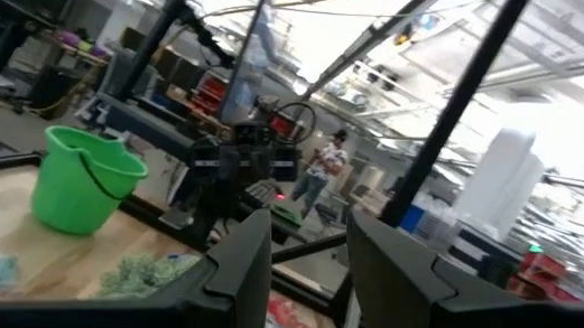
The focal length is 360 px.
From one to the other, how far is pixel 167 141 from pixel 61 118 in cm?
389.4

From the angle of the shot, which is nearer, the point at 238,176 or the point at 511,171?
the point at 238,176

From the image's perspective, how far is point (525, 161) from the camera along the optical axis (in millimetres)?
3772

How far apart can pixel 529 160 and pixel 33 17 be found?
17.788 ft

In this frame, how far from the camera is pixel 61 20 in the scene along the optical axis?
13.191ft

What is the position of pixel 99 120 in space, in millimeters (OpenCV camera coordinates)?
(-619, -140, 1134)

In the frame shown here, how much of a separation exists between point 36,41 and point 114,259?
5176mm

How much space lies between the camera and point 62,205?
1.739 ft

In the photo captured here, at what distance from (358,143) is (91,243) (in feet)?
14.951

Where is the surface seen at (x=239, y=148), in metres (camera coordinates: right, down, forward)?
(-0.096, -0.028, 0.651)

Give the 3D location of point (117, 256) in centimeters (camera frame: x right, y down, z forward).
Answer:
(-28.4, 15.1, 57.7)

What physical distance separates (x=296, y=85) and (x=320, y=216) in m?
1.854

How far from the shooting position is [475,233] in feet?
7.956

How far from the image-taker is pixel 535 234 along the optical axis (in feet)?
14.569

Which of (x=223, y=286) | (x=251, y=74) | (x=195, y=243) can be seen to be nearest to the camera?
(x=223, y=286)

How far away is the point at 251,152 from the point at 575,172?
4.914 m

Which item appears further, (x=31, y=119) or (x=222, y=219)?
(x=31, y=119)

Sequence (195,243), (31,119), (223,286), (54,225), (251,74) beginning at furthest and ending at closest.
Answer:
(31,119) → (251,74) → (195,243) → (54,225) → (223,286)

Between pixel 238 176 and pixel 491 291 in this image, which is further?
pixel 238 176

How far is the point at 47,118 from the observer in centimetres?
403.2

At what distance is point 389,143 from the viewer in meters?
4.916

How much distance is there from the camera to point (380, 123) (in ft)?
16.704

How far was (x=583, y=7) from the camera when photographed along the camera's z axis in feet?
8.863
